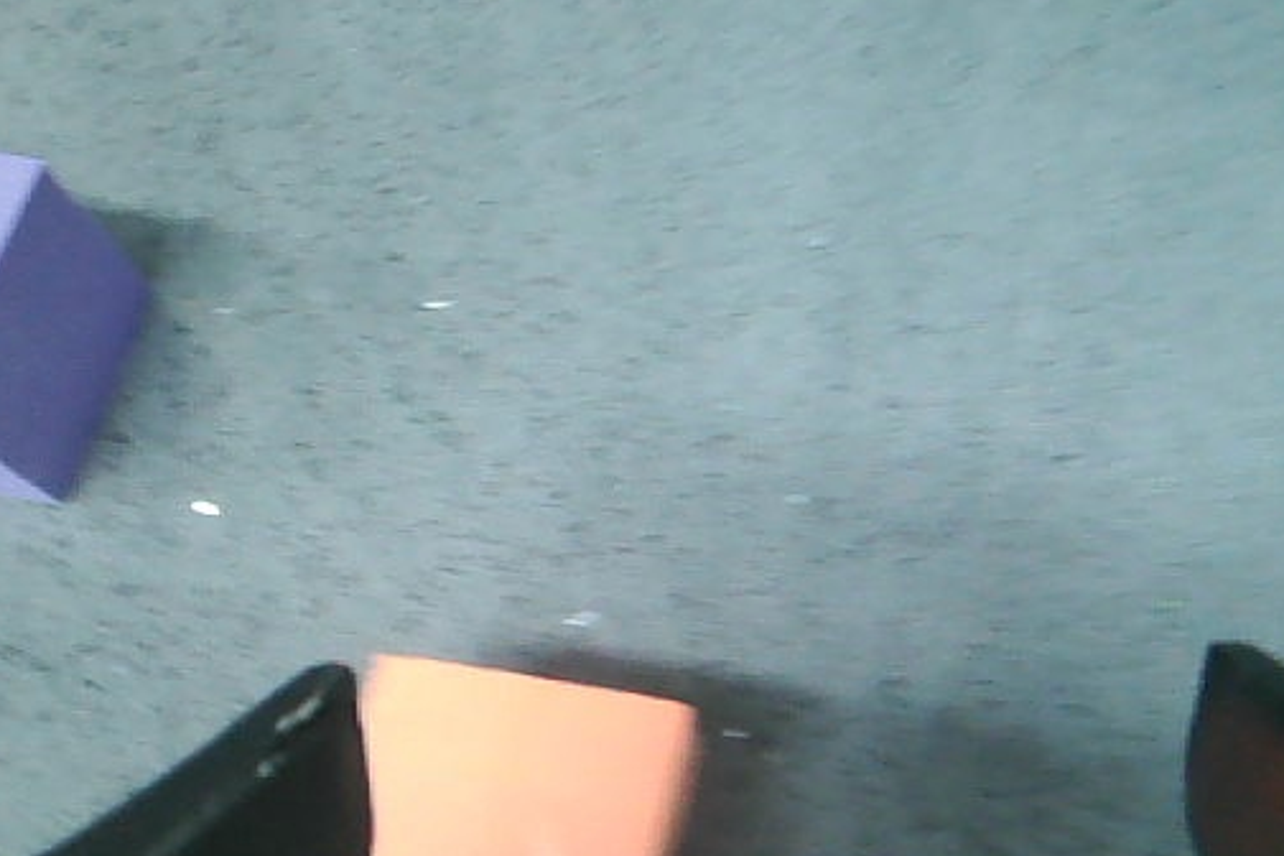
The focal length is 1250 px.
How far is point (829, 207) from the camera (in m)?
0.35
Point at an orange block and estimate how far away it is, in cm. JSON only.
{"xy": [526, 793], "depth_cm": 22.3}
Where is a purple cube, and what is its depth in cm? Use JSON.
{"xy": [57, 294], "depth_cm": 28.3}
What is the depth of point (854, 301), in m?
0.34
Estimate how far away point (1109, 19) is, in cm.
37.8
